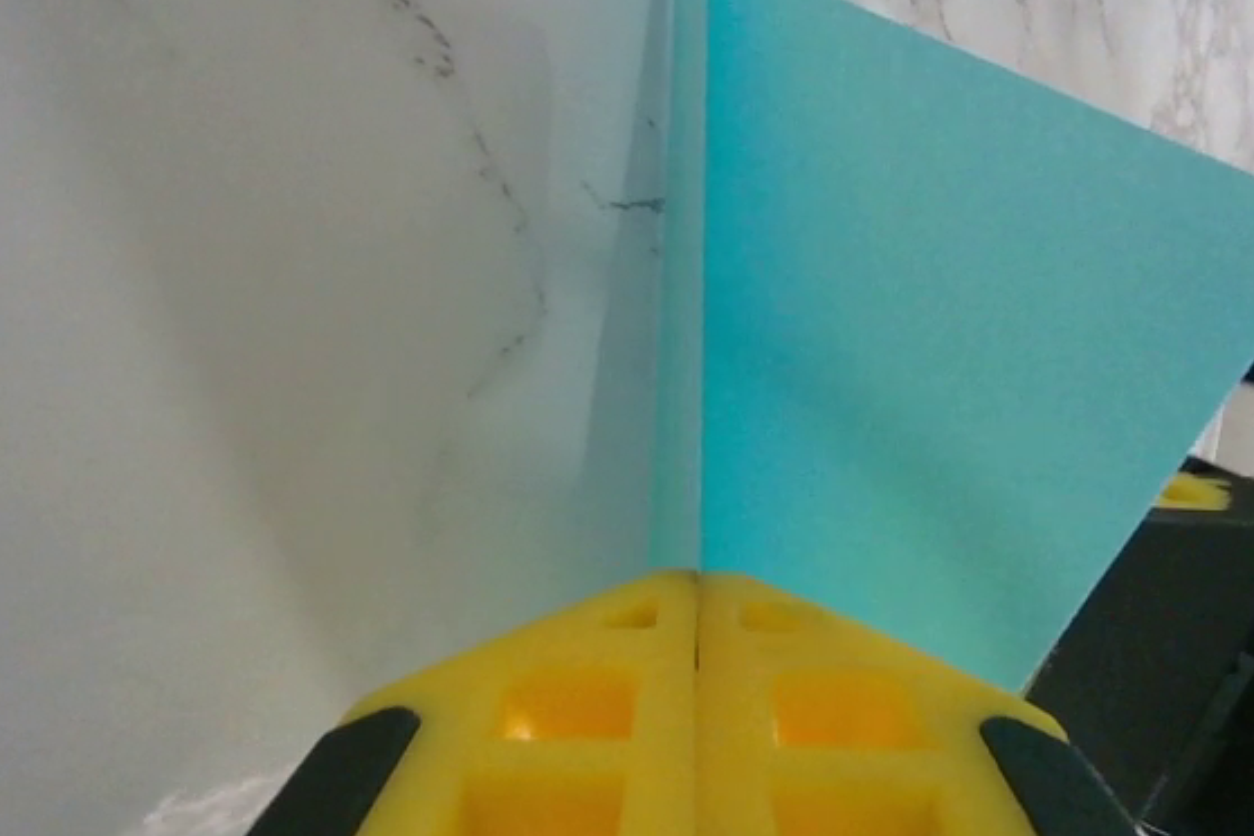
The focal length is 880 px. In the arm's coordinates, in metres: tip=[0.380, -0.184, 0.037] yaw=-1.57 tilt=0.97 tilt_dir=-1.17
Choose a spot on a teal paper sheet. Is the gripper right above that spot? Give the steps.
Teal paper sheet: at (985, 300)
Where the gripper would land: (532, 557)
Gap right in the image ≈ 0.038 m
Gap up in the image ≈ 0.032 m
Image right, in the arm's axes = (cos(yaw), sin(yaw)) = (cos(-1.57), sin(-1.57)) = (0.001, -1.000)
Image up, in the arm's axes = (-sin(yaw), cos(yaw)) = (1.000, 0.001)
Move = gap right × image right + gap up × image up = 0.038 × (0.001, -1.000) + 0.032 × (1.000, 0.001) = (0.032, -0.038) m
Goal = tip + move = (0.380, -0.184) + (0.032, -0.038) = (0.412, -0.222) m
Distance to move = √(0.032² + (-0.038)²) = 0.050 m
Lined up (within 0.02 m)? 0.050 ≥ 0.02, so no
